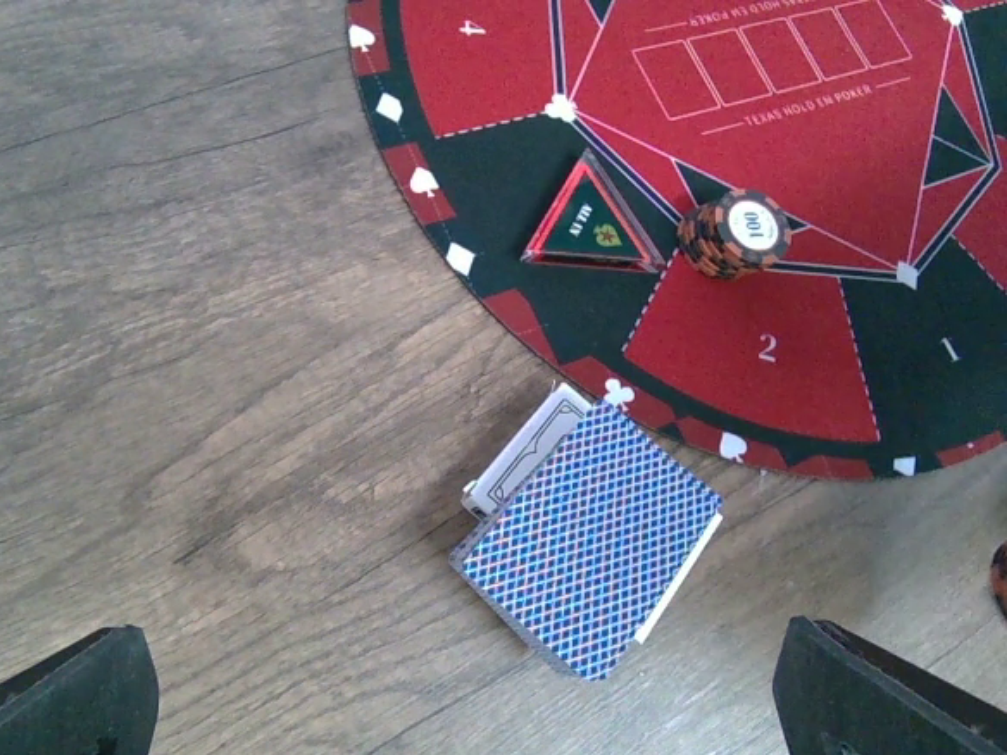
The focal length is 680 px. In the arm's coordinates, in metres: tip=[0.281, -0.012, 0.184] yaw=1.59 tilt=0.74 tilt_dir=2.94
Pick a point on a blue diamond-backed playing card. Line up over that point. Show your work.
Blue diamond-backed playing card: pixel (587, 552)
Going straight down, the gripper lands at: (381, 635)
Gap right in the picture ≈ 0.072 m
Gap up in the picture ≈ 0.029 m
Picture right, in the arm's axes = (cos(yaw), sin(yaw)) = (cos(1.59), sin(1.59)) = (-0.019, 1.000)
Picture up, in the arm's axes = (-sin(yaw), cos(yaw)) = (-1.000, -0.019)
Move = gap right × picture right + gap up × picture up = 0.072 × (-0.019, 1.000) + 0.029 × (-1.000, -0.019) = (-0.030, 0.071) m
New position = tip + move = (0.281, -0.012) + (-0.030, 0.071) = (0.251, 0.059) m
Distance to move = √((-0.030)² + 0.071²) = 0.077 m
Lined up already (within 0.02 m)? 0.077 ≥ 0.02, so no
